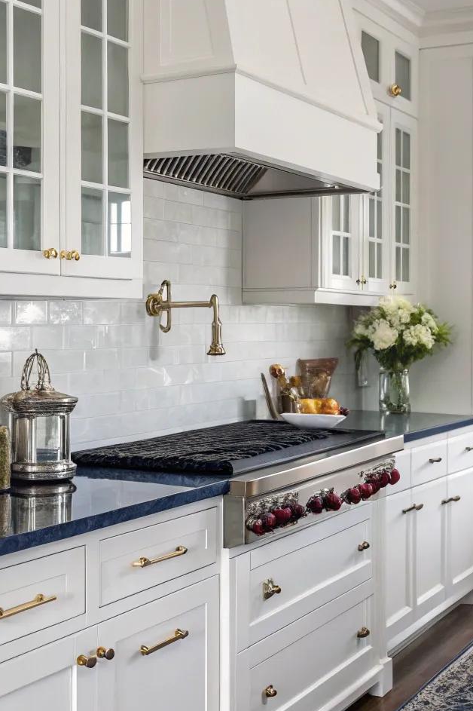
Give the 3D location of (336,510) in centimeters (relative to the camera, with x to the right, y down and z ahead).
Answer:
(32, 50, 315)

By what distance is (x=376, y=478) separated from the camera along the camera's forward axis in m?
3.44

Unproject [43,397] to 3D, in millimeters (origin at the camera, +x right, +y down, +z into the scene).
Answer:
(-504, 110, 2578)

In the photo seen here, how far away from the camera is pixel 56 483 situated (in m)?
2.56

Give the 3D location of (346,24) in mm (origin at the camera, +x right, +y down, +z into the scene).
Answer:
(426, -1276, 3772)

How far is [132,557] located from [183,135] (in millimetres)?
1295

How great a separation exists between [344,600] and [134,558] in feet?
4.11

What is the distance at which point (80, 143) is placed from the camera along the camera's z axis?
8.81ft

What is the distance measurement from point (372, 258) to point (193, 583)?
236cm

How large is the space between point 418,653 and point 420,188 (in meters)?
2.30

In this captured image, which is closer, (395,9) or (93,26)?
(93,26)

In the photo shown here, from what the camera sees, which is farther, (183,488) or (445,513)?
(445,513)

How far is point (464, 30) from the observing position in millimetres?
4875

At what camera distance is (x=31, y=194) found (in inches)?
99.2

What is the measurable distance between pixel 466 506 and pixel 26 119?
3.02m

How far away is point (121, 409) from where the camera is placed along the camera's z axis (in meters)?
3.34

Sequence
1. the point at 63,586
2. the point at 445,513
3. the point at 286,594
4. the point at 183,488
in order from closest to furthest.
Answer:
the point at 63,586 → the point at 183,488 → the point at 286,594 → the point at 445,513

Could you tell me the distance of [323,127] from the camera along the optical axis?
344cm

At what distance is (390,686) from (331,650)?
59 centimetres

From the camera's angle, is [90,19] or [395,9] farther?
[395,9]

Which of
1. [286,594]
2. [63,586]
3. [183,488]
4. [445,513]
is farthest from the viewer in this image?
[445,513]

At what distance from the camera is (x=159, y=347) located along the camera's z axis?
3.53m

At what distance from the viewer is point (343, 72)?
3.68 meters
